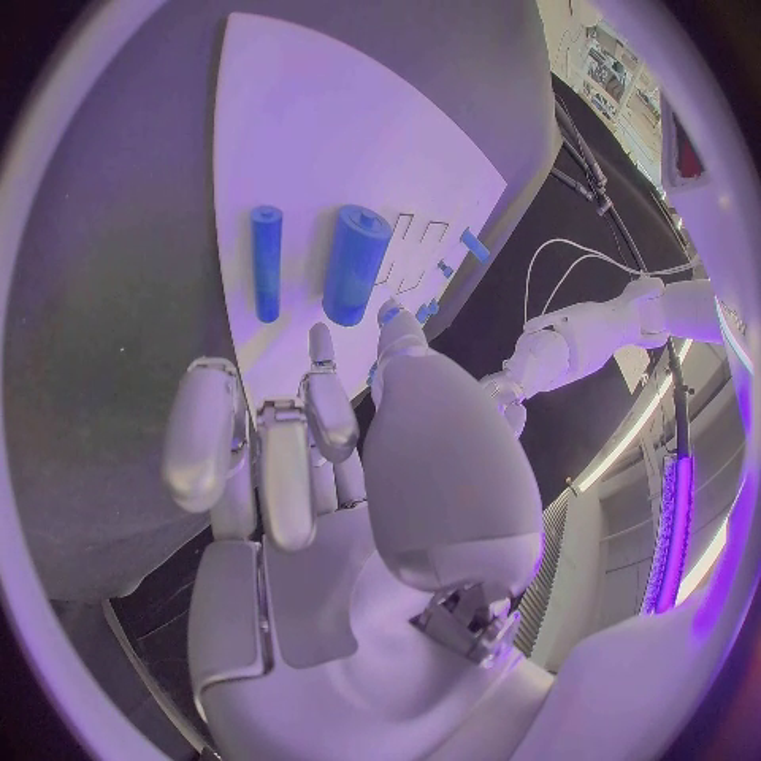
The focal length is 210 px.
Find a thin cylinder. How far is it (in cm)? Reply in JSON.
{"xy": [265, 262], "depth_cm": 8.4}
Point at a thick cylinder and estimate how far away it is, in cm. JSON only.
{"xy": [355, 262], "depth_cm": 11.1}
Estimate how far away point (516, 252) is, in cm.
59.3
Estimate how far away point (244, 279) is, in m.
0.10
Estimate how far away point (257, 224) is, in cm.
7.1
